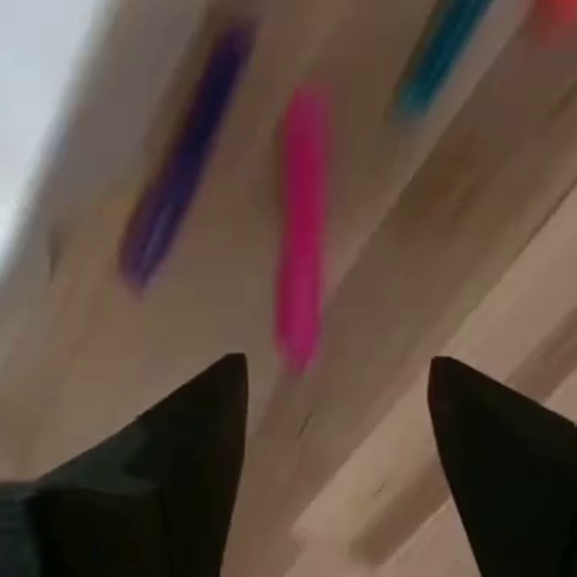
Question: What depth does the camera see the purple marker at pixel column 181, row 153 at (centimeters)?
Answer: The purple marker at pixel column 181, row 153 sits about 16.5 centimeters away.

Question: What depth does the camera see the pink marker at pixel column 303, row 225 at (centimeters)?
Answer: The pink marker at pixel column 303, row 225 sits about 16.8 centimeters away.

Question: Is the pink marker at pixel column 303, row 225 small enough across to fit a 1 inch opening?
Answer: Yep.

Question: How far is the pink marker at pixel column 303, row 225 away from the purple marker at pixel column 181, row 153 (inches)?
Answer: Somewhere around 1.8 inches.

